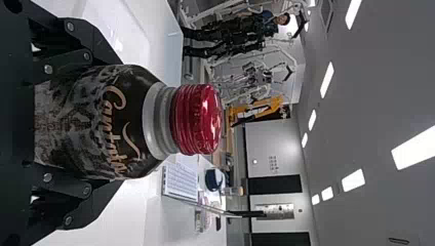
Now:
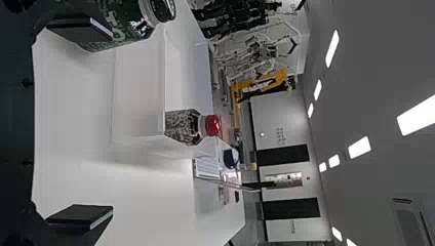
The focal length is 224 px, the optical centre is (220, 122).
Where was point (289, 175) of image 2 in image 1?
[281, 206]
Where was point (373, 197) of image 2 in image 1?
[368, 235]
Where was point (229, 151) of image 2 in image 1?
[212, 171]
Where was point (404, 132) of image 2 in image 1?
[400, 166]
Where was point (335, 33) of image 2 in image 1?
[330, 65]
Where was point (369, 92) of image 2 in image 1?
[363, 124]
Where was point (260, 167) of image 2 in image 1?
[250, 196]
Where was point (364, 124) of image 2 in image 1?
[358, 156]
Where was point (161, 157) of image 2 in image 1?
hidden
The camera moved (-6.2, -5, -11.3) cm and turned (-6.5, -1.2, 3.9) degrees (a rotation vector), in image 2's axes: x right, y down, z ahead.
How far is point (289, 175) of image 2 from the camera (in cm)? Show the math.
In image 1: (281, 206)
Lens distortion: small
Without the rotation = (281, 206) rotated by (6.5, 1.2, -3.9) degrees = (288, 174)
Disparity in x = 288 − 289 = -1 px, too small to triangulate
Estimated depth ≈ 781.8 cm
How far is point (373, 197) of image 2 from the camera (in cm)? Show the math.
In image 1: (368, 235)
Lens distortion: small
Without the rotation = (368, 235) rotated by (6.5, 1.2, -3.9) degrees = (374, 196)
Disparity in x = 374 − 373 = 1 px, too small to triangulate
Estimated depth ≈ 404.3 cm
